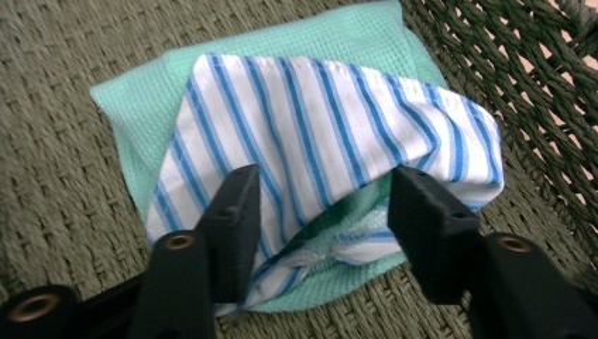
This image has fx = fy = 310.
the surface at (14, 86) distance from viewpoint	16 centimeters
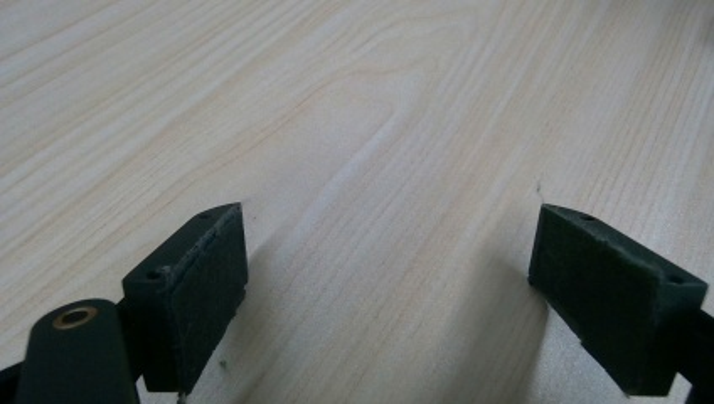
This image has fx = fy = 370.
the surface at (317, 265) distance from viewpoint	10 centimeters
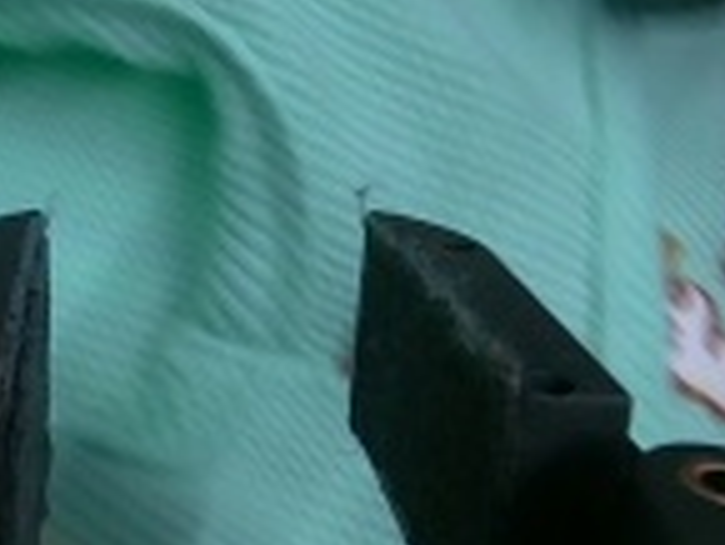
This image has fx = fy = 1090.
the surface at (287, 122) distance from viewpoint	15 centimeters
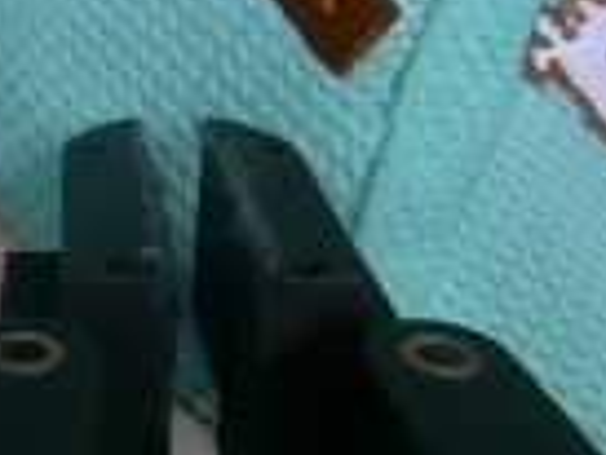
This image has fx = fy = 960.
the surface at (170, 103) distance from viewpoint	10 centimeters
